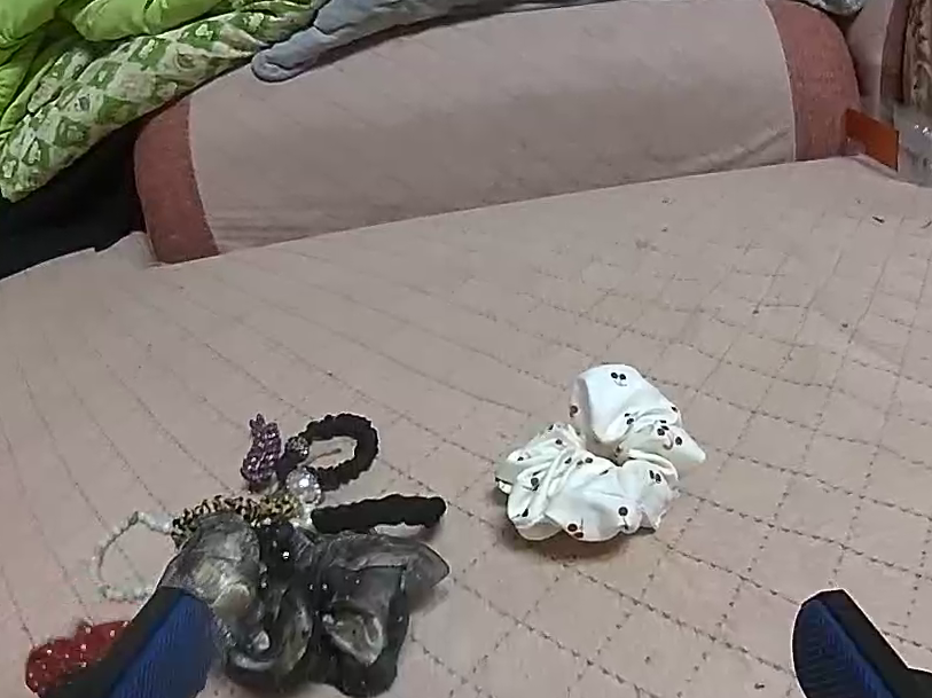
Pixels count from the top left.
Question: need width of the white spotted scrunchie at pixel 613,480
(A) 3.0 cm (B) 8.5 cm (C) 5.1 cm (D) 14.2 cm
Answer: (B)

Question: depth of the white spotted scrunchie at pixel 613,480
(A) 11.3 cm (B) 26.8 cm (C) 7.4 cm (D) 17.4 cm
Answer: (B)

